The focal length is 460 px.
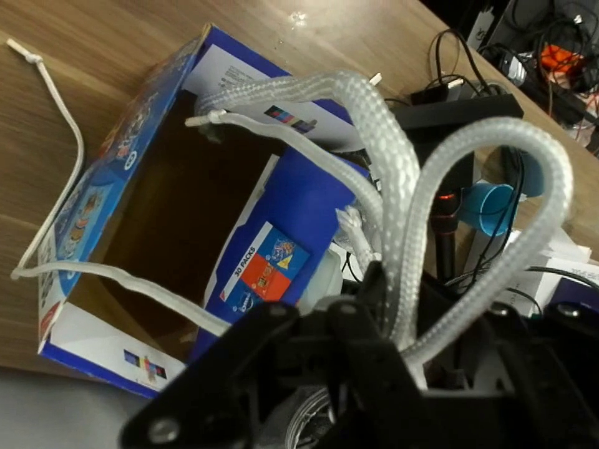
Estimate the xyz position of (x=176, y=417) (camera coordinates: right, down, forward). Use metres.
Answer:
(-0.023, 0.036, 0.087)

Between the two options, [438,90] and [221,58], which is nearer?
[221,58]

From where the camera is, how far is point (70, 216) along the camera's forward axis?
1.290ft

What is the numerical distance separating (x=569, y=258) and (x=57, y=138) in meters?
0.727

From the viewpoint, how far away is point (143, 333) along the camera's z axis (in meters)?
0.438

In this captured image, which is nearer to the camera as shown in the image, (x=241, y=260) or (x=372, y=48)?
(x=241, y=260)

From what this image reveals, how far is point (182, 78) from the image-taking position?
296mm

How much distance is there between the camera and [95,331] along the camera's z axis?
354mm

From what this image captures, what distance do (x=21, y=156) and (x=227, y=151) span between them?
20.8cm

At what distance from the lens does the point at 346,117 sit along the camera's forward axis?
1.101ft

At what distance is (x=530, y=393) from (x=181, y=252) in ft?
1.620

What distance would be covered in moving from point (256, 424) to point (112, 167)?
28.4cm

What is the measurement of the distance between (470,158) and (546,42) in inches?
21.68

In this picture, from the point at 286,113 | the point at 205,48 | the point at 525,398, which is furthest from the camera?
the point at 286,113

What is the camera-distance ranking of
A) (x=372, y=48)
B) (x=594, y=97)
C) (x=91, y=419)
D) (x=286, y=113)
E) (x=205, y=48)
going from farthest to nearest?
(x=594, y=97) > (x=372, y=48) > (x=91, y=419) > (x=286, y=113) > (x=205, y=48)

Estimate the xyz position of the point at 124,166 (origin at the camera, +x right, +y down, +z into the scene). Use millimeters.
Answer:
(-116, -38, 306)

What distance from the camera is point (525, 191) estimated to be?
732 mm

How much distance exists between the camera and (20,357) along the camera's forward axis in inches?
20.09

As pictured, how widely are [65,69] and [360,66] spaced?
0.345 m

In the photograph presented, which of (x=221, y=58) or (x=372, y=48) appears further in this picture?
(x=372, y=48)

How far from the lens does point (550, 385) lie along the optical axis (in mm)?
88

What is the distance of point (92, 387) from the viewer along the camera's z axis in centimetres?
57.7

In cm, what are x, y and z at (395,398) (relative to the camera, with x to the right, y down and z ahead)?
(1.8, 3.2, 8.4)
